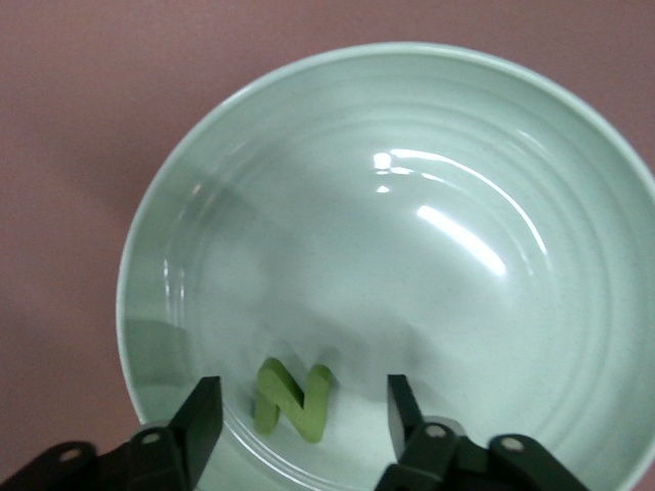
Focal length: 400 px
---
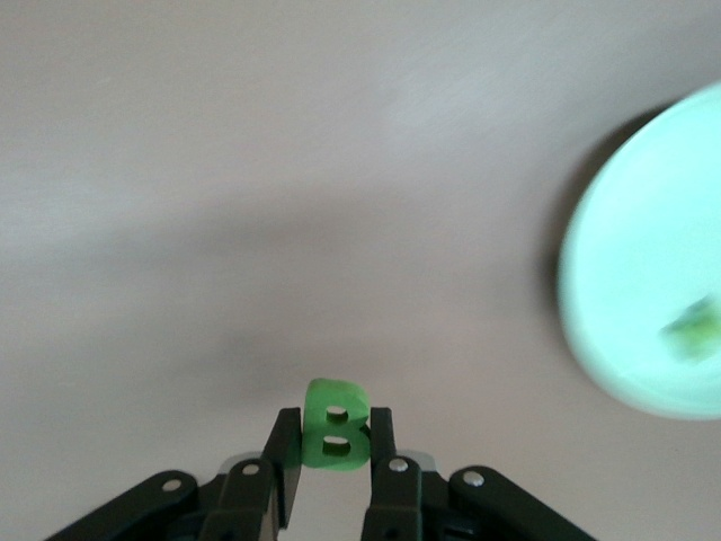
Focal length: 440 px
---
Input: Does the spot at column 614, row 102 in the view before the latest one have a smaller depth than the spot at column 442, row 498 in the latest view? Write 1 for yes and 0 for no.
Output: 0
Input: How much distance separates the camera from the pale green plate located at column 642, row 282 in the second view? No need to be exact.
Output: 27 cm
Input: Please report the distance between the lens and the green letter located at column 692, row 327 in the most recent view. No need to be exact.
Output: 28 cm
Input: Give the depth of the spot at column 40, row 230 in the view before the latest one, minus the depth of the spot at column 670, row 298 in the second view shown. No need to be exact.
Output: -11 cm
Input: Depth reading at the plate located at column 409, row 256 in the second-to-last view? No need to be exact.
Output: 15 cm
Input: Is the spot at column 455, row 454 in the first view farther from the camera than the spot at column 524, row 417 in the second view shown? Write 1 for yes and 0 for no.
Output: 0
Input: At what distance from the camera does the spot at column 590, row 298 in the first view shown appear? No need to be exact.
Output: 15 cm
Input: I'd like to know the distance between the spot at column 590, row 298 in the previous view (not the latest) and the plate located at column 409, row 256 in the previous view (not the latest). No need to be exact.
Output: 7 cm
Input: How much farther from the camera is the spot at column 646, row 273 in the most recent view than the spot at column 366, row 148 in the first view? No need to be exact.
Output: 12 cm
